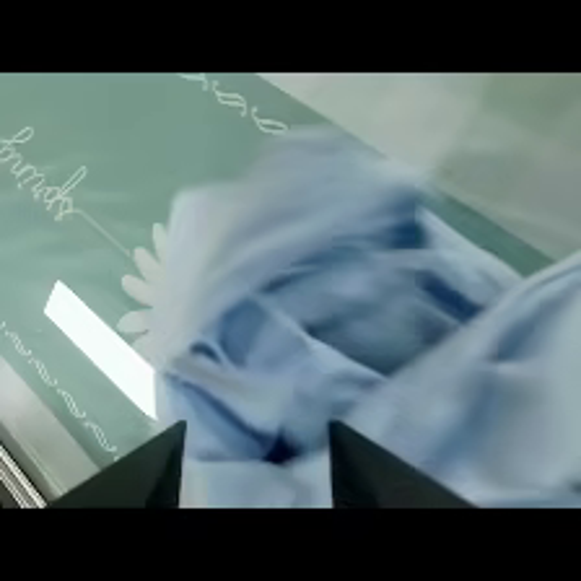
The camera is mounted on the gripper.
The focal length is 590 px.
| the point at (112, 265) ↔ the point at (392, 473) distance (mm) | 308 |
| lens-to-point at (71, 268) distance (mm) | 442 |
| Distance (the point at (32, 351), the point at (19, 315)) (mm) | 32 |
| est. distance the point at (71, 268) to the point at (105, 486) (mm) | 327 |
